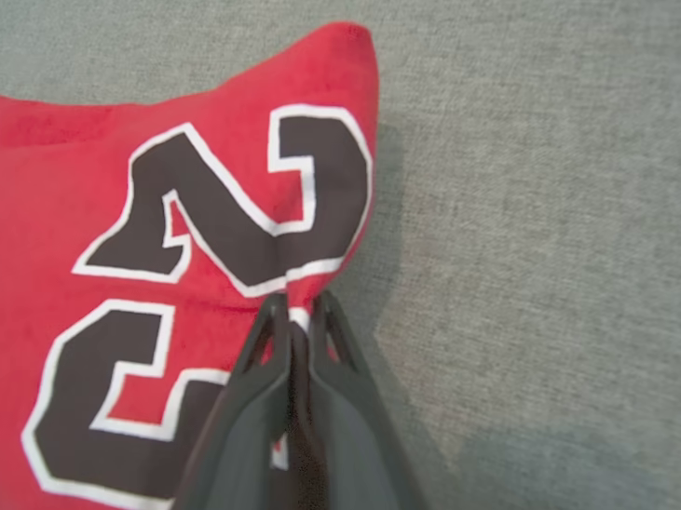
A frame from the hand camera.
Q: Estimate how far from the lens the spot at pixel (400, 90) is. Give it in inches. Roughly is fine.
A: About 6 inches from the camera.
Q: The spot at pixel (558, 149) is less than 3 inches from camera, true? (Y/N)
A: N
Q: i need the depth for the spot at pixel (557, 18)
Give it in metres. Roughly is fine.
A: Roughly 0.14 metres from the viewpoint.
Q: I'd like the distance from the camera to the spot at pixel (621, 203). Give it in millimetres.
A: Maybe 122 millimetres.
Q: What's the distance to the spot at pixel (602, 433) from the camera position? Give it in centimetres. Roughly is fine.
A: About 11 centimetres from the camera.
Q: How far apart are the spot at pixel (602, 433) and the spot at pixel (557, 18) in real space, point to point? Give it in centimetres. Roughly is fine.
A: They're about 12 centimetres apart.
